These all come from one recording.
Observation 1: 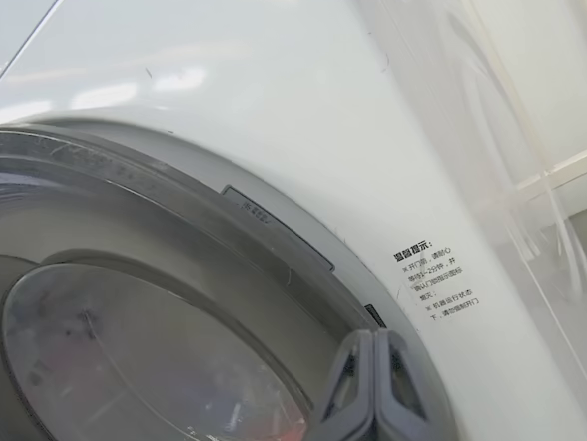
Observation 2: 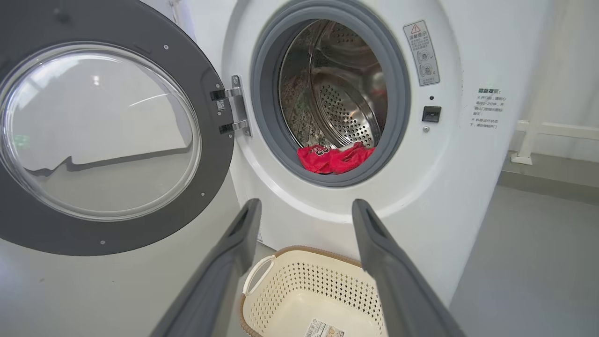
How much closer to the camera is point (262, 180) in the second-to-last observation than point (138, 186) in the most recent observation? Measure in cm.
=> 16.8 centimeters
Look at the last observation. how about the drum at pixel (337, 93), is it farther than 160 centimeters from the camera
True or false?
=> False
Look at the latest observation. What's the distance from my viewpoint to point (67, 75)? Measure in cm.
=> 33.6 centimeters
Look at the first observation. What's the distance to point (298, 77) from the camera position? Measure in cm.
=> 25.8 centimeters
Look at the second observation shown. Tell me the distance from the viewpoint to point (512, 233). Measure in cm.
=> 73.9 centimeters
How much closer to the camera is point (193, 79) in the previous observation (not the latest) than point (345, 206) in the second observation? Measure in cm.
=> 21.9 centimeters
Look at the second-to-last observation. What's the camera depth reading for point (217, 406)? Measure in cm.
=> 48.4 centimeters
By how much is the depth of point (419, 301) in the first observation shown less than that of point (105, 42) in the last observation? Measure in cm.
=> 8.3 centimeters
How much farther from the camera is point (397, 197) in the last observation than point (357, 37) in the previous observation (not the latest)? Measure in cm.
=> 17.6 centimeters
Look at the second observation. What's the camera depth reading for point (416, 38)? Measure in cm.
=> 29.9 centimeters
